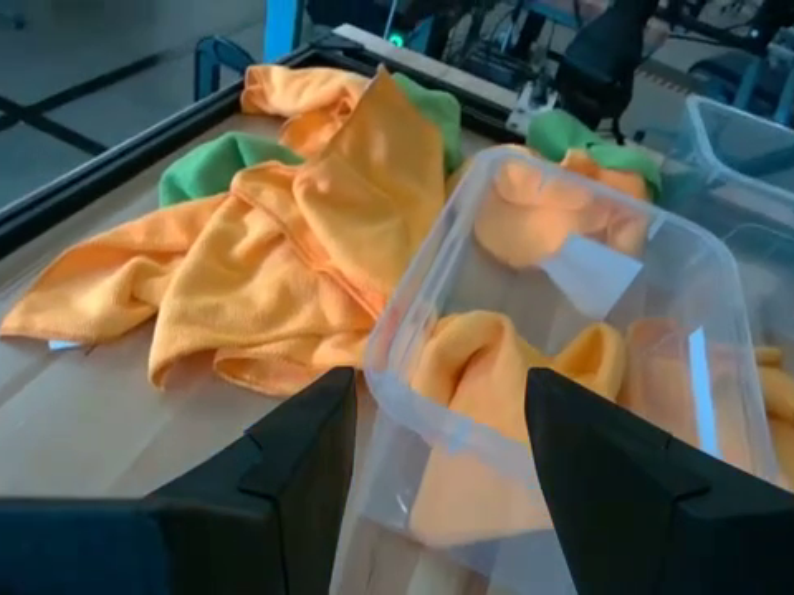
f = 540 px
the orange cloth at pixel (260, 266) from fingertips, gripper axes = Left by 0.118 m; down by 0.060 m; forward by 0.301 m.
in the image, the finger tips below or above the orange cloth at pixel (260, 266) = Below.
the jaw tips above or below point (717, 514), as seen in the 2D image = Above.
